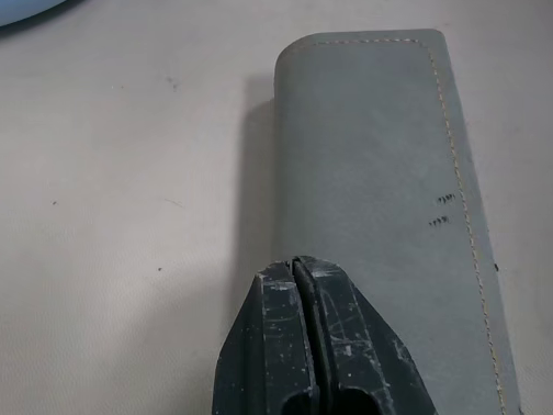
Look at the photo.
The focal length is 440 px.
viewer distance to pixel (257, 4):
197 millimeters
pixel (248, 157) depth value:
161 millimeters
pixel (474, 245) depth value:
116 millimeters
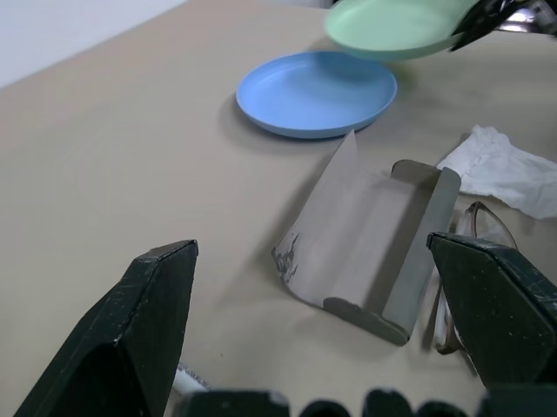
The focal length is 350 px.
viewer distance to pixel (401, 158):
322 millimeters
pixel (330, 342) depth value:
215 millimeters
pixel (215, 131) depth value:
373 millimeters
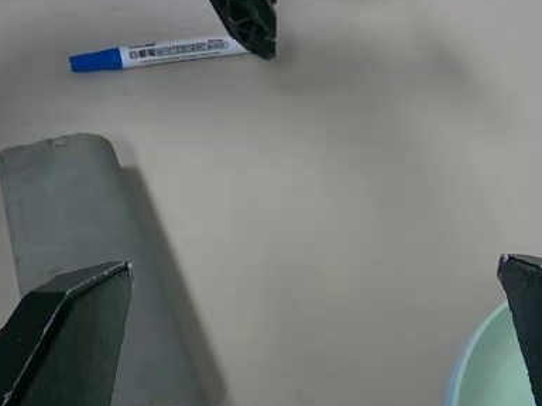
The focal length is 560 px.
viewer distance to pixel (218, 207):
278 millimeters
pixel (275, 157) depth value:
305 millimeters
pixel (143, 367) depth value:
209 millimeters
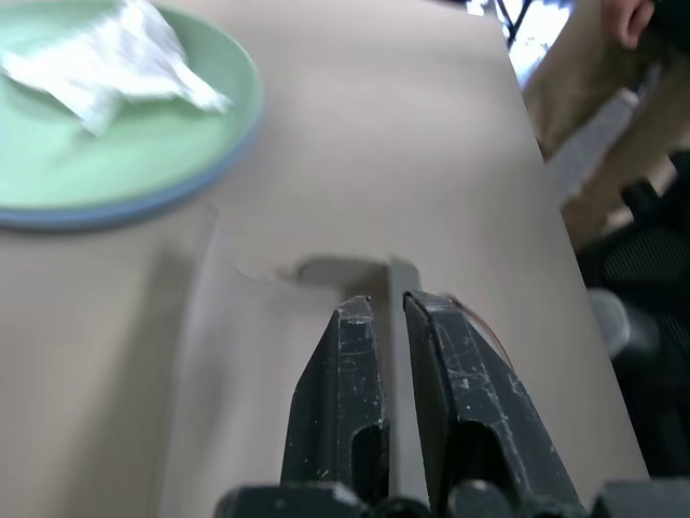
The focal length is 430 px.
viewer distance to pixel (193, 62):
268 millimeters
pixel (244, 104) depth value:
246 millimeters
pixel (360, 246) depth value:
216 millimeters
